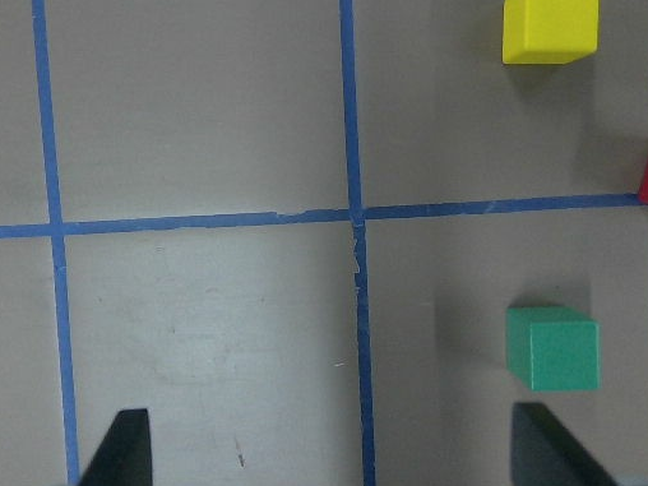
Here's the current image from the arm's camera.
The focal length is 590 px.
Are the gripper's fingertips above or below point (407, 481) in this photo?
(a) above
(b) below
(a) above
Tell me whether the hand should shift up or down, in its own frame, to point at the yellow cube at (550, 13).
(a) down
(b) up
(b) up
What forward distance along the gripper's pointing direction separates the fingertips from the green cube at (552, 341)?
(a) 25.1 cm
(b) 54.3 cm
(a) 25.1 cm
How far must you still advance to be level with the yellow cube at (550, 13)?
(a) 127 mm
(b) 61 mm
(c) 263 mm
(c) 263 mm
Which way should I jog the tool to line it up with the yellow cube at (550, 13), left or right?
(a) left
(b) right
(b) right
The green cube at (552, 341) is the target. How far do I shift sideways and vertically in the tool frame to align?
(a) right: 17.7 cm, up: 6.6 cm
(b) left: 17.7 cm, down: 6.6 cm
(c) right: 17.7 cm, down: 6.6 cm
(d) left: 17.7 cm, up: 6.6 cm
(c) right: 17.7 cm, down: 6.6 cm
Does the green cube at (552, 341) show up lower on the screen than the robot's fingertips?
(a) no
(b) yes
(a) no
